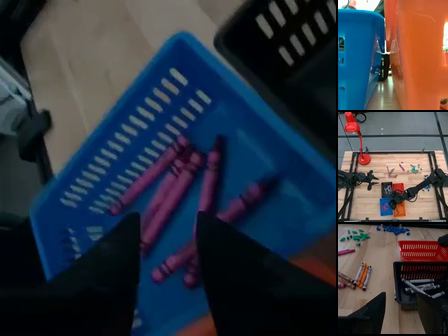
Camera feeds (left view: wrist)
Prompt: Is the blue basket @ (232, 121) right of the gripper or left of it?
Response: Right.

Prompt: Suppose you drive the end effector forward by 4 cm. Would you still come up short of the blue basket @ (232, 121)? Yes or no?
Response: Yes.

